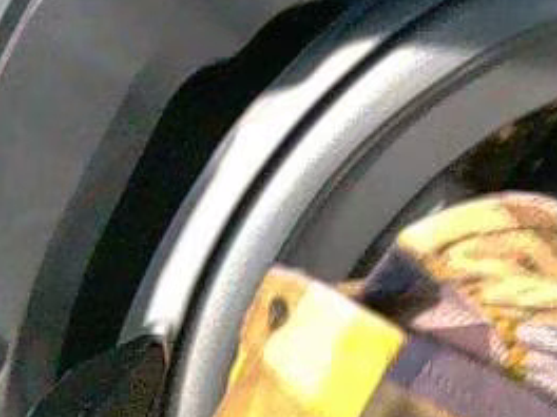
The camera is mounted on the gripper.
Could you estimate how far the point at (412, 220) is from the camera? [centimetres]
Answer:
around 53.5 cm
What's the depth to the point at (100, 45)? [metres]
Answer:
around 0.478 m
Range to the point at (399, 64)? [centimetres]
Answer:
around 48.0 cm
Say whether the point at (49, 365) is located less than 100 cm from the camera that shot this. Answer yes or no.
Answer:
yes
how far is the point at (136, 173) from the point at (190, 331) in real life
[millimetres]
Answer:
around 98 mm
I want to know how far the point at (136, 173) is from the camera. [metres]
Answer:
around 0.504 m
